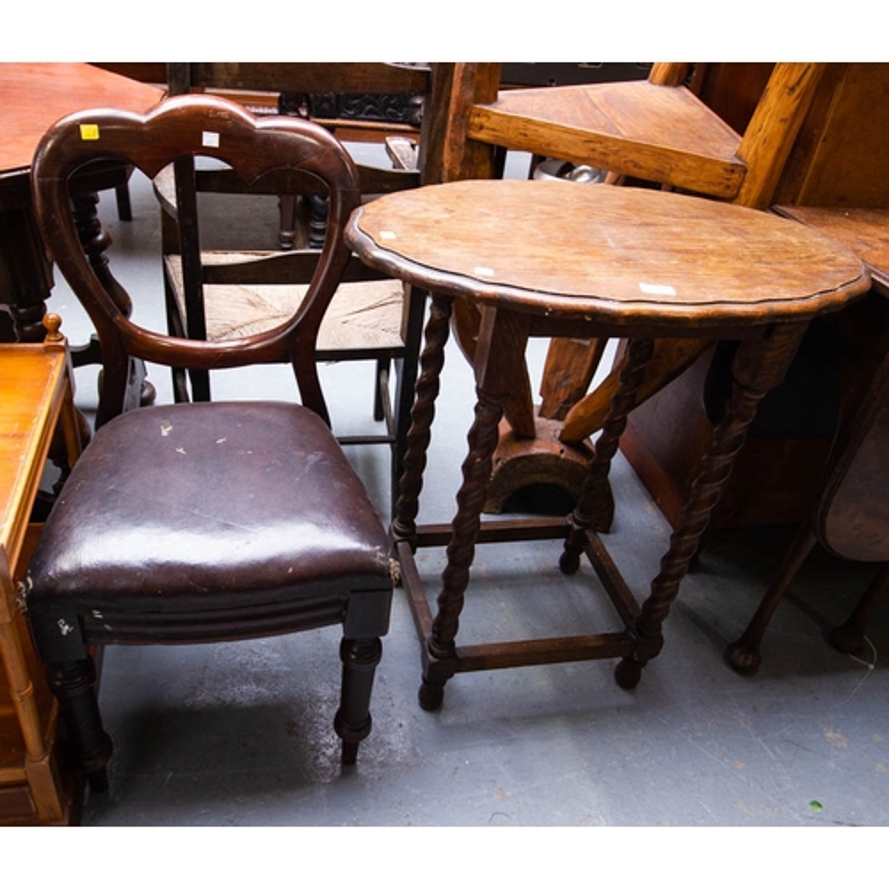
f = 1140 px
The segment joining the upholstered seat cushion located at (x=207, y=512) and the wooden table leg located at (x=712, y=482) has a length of 0.74 metres.
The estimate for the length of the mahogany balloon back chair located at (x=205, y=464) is 0.94 metres.
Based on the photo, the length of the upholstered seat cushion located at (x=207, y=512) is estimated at 0.43 metres.
